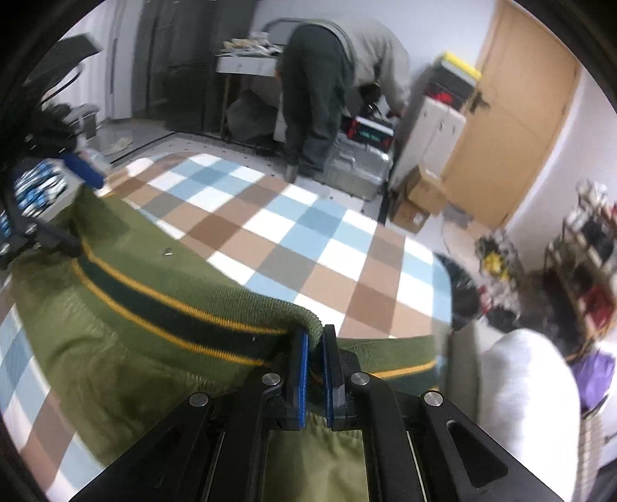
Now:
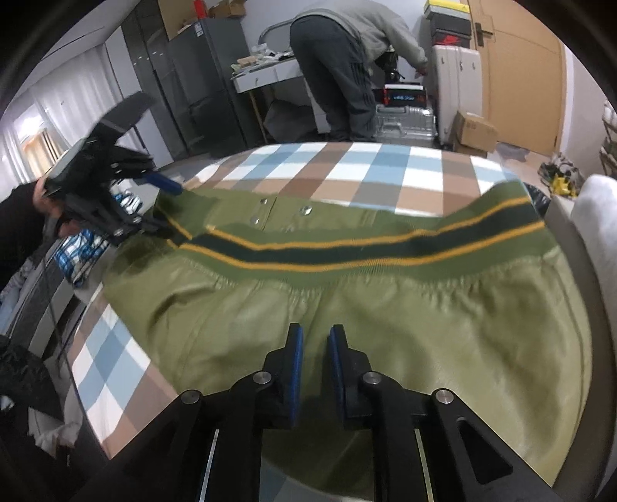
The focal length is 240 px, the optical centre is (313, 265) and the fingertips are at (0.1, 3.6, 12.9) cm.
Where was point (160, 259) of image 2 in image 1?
[60, 288]
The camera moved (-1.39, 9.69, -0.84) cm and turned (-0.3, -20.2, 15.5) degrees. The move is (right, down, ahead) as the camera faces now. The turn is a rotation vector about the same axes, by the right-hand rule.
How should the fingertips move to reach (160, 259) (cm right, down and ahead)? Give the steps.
In image 1: (60, 288)
Lens distortion: too large to triangulate
Depth by eye ≈ 21.4 cm
Right of the camera ≈ -16.0 cm
Down from the camera ≈ -0.6 cm
Offset = (right, down, depth) - fingertips = (-16.0, -0.6, 21.4) - (0.1, 3.6, 12.9) = (-16.1, -4.2, 8.5) cm
Between the fingers? no
